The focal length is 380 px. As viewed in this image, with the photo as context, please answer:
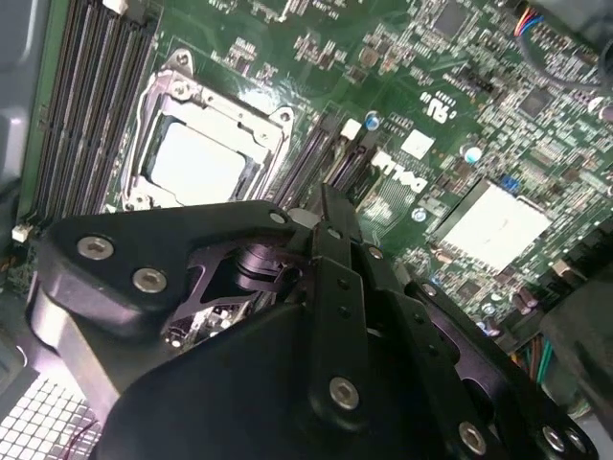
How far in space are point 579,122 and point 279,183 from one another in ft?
0.511

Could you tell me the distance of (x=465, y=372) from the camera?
0.106 metres

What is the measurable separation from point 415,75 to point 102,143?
0.549ft

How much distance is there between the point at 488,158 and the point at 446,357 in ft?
0.475

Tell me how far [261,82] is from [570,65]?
145 mm

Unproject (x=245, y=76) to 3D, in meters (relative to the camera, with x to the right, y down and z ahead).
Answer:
(-0.029, -0.073, 0.184)

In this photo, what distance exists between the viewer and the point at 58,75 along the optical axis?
18.7 centimetres

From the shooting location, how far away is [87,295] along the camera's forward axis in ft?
0.219

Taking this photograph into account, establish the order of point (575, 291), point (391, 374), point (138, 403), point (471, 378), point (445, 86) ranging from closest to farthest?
point (138, 403) → point (391, 374) → point (471, 378) → point (445, 86) → point (575, 291)

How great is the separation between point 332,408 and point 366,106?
15.8 centimetres

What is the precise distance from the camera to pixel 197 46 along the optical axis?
0.179 m

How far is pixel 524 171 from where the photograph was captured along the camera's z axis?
0.201 m

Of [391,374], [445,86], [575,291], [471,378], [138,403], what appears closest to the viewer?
[138,403]

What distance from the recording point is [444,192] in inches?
8.27

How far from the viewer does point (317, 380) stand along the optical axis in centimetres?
6.4

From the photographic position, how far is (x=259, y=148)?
19.7 centimetres

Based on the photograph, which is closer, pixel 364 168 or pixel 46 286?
pixel 46 286

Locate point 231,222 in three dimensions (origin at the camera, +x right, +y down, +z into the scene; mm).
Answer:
(-20, -1, 104)

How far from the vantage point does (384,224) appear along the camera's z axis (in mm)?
223

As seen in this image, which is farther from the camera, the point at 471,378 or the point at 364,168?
the point at 364,168

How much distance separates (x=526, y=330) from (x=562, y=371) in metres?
0.029

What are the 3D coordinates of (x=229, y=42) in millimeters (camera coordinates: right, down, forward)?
(-36, -87, 177)

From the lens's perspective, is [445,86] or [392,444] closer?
[392,444]
